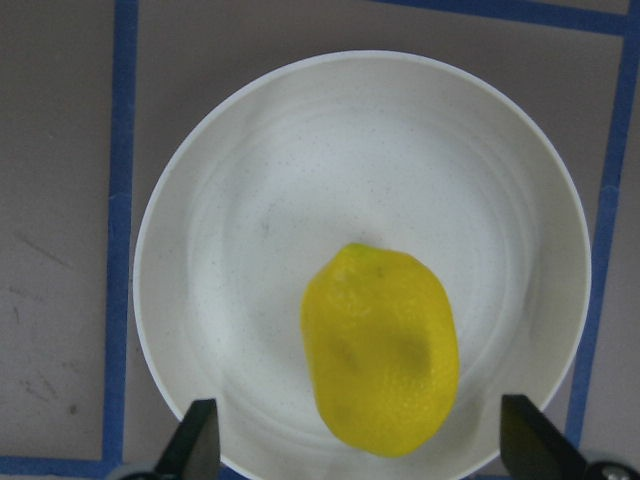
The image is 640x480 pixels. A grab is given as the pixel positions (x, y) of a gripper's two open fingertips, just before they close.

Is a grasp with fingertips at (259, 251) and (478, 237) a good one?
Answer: No

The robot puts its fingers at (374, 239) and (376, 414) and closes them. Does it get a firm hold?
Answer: No

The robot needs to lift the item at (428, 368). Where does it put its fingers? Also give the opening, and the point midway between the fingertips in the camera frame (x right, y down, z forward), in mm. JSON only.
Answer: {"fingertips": [[278, 349], [470, 334]], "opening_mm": 79, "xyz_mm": [22, 42, 189]}

